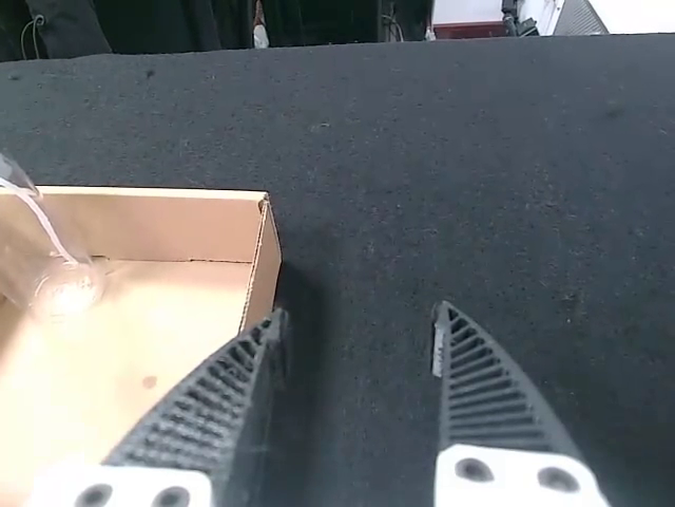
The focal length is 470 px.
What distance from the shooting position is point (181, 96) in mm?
366

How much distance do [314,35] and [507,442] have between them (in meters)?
1.272

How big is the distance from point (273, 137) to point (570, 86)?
0.224 m

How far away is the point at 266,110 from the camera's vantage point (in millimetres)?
353

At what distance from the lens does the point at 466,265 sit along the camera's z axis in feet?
0.875

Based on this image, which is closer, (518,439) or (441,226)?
(518,439)

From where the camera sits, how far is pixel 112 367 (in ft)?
0.782

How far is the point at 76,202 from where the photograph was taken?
9.54 inches

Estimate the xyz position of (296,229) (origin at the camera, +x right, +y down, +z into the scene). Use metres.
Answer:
(-0.030, -0.015, 0.286)

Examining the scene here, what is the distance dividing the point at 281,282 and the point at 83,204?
108 millimetres

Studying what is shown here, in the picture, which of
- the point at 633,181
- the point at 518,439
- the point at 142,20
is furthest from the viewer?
the point at 142,20

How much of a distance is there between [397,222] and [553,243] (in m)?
0.090

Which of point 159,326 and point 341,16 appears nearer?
point 159,326

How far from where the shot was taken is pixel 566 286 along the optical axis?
25.6 centimetres

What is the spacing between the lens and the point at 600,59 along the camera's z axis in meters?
0.375

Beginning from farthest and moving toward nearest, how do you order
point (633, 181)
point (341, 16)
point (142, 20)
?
point (341, 16) → point (142, 20) → point (633, 181)

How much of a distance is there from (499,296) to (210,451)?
20.1 cm

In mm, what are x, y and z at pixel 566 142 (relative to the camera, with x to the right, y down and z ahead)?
(149, -75, 323)

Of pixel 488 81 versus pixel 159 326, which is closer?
pixel 159 326

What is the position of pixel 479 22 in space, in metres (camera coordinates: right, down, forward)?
(0.350, -0.608, 1.258)

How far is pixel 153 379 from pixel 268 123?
195 millimetres

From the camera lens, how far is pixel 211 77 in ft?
1.242

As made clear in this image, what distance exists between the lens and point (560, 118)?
33.6 cm
